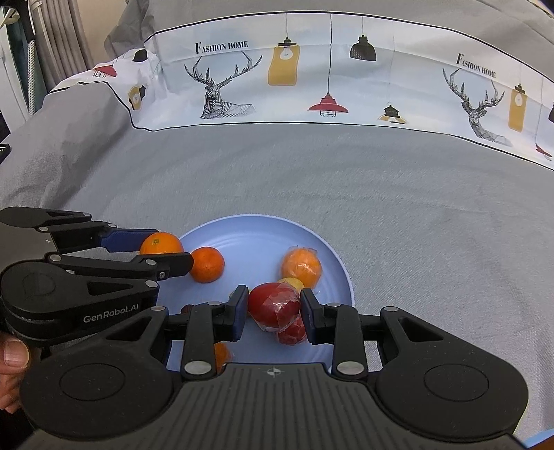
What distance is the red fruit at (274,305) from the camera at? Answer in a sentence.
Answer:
I'd estimate 13.4 centimetres.
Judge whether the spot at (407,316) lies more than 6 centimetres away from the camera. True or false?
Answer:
true
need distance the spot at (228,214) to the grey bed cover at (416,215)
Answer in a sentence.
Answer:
I get 24.1 centimetres.
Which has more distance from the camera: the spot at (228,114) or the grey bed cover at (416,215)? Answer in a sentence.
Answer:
The spot at (228,114) is the farther one.
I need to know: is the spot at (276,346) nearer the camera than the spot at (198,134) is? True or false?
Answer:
true
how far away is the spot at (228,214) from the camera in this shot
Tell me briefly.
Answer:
32.4 centimetres.
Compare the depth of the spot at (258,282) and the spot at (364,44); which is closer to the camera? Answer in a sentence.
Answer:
That would be the spot at (258,282).
